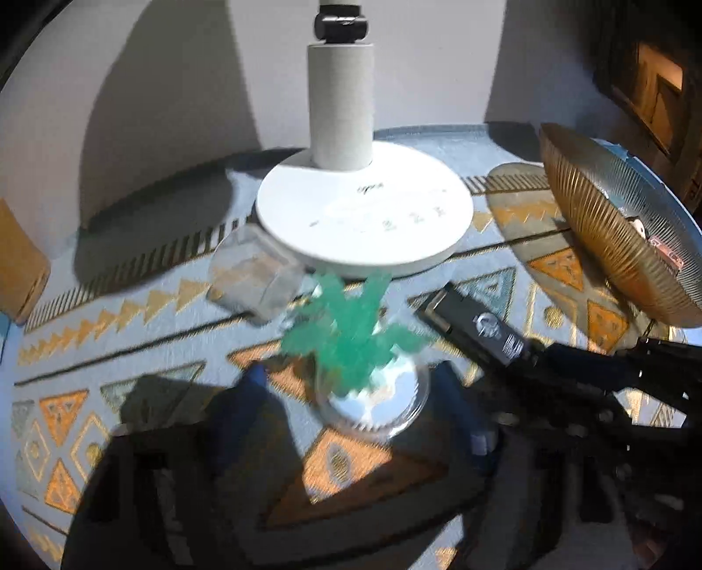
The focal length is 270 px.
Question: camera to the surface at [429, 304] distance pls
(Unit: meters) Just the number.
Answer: 0.132

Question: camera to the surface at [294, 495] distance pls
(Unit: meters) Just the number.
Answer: 0.089

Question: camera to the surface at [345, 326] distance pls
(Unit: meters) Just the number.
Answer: 0.098

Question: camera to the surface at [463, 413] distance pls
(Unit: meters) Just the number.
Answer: 0.080

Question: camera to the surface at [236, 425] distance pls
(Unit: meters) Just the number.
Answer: 0.072

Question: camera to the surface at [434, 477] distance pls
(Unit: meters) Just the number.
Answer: 0.092

